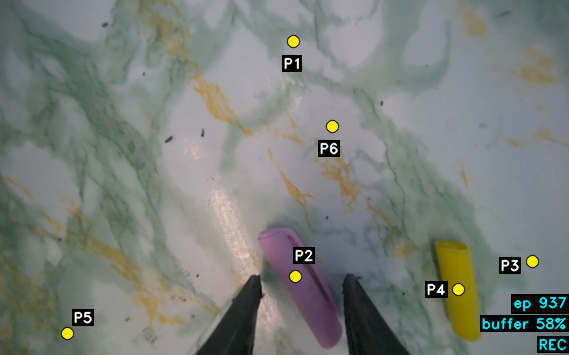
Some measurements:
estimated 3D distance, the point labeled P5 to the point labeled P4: 21.0 cm
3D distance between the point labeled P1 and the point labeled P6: 4.1 cm
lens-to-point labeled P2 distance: 9.0 cm
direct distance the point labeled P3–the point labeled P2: 10.9 cm
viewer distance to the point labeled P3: 9.2 cm
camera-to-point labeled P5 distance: 11.5 cm
